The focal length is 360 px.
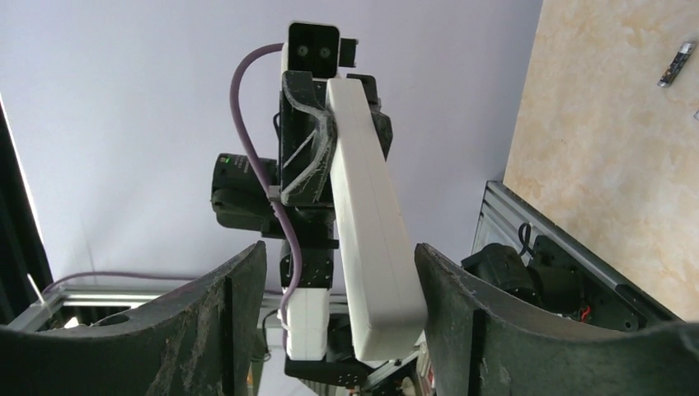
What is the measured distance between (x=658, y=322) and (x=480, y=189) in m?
0.42

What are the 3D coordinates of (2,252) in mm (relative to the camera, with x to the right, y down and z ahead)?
(-1678, 253, 1706)

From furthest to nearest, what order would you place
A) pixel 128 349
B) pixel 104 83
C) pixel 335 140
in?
pixel 104 83, pixel 335 140, pixel 128 349

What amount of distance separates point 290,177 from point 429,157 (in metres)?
0.53

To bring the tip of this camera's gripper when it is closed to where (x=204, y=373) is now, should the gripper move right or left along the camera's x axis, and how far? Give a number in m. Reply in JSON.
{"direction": "left", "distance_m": 0.030}

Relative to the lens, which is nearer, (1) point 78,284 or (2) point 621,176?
(2) point 621,176

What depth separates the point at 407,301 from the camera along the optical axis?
0.354 ft

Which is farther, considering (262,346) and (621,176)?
(262,346)

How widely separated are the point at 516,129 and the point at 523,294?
0.34 m

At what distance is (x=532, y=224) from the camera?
577 millimetres

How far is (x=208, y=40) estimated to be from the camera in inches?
23.85

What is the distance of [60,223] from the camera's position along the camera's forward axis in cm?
73.1

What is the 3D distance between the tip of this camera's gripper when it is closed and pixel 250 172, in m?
0.20

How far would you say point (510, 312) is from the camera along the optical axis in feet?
0.26

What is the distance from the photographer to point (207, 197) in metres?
0.72

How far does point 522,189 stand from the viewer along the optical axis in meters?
0.62

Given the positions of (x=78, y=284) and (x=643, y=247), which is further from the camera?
(x=78, y=284)

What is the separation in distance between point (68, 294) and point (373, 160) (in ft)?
2.97

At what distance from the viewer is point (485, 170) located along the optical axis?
73.7cm

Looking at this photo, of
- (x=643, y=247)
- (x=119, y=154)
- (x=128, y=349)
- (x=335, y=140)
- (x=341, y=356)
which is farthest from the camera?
(x=119, y=154)

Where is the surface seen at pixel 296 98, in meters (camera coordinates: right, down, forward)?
(-0.035, -0.066, 0.232)

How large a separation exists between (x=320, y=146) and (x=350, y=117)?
21 mm

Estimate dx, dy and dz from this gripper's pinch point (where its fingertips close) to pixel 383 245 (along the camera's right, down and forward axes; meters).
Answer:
(0.016, -0.005, -0.026)

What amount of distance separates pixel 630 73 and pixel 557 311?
0.29 metres

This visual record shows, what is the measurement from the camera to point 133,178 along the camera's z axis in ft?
2.29

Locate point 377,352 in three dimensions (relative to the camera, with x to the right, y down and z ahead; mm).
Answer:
(9, 49, 114)

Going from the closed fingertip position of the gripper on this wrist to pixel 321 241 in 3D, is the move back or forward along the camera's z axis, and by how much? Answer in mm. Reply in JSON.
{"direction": "forward", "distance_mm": 201}
